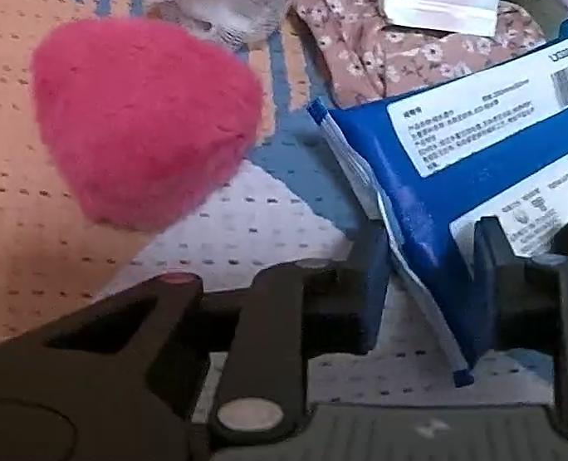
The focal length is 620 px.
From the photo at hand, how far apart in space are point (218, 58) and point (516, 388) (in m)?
0.12

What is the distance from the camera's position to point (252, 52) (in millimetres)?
210

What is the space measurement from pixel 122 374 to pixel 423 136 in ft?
0.38

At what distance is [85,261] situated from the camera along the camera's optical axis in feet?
0.53

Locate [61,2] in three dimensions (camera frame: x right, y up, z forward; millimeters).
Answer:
(-84, 77, 205)

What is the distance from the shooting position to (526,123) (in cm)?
17.6

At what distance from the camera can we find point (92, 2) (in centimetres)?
20.8

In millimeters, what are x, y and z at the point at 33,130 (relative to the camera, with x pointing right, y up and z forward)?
(-78, 26, 178)

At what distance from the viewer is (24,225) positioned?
0.16m

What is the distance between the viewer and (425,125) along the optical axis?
0.17 m

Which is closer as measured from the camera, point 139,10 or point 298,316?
point 298,316

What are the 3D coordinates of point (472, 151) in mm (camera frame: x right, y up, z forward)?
(53, 22, 168)

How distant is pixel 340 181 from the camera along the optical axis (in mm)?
191

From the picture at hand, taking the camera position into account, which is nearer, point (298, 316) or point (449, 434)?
point (449, 434)

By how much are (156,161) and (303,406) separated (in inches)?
3.72

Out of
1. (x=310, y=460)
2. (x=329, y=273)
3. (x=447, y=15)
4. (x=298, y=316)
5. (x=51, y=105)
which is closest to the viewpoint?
(x=310, y=460)

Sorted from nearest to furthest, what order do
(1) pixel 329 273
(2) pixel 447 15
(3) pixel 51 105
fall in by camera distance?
(1) pixel 329 273 → (3) pixel 51 105 → (2) pixel 447 15

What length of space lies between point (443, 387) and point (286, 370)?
0.10m

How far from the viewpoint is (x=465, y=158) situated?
0.548 feet

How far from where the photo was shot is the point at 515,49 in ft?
0.67

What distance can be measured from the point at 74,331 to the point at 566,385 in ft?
0.22

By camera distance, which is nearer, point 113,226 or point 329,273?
point 329,273
